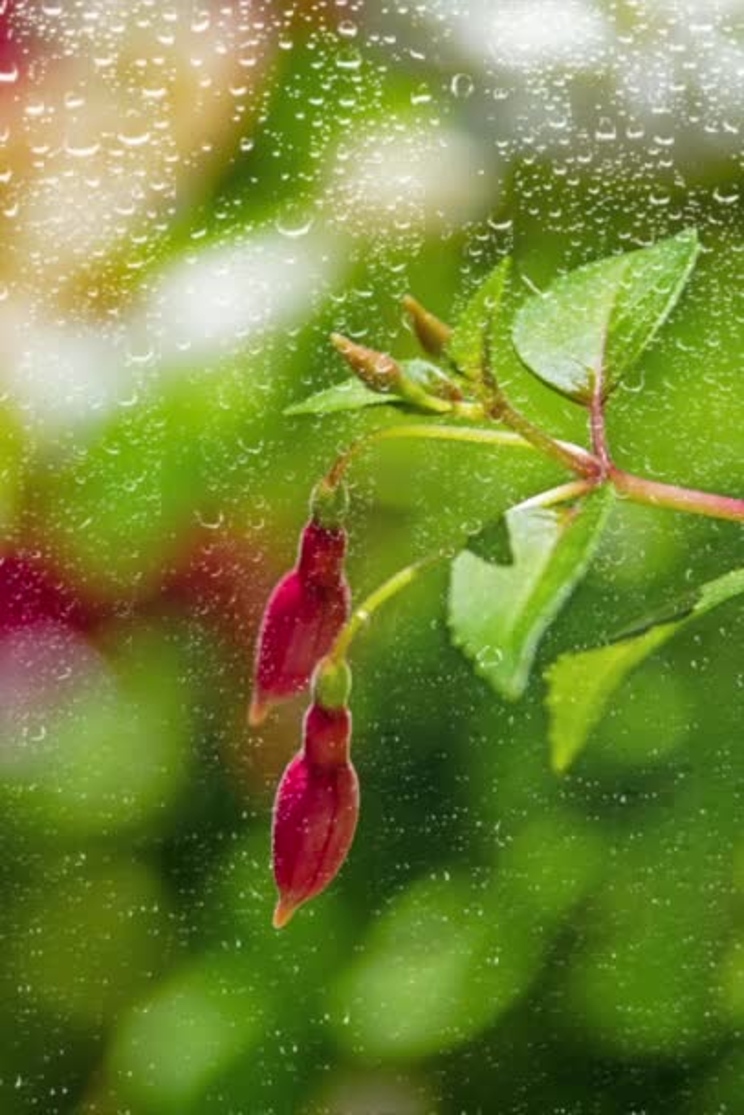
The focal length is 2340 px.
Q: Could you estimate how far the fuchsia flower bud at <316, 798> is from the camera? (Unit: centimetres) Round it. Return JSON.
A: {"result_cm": 32}
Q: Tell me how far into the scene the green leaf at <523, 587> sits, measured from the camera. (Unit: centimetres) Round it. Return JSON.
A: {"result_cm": 29}
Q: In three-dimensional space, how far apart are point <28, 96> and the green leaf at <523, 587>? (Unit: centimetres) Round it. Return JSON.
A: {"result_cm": 21}
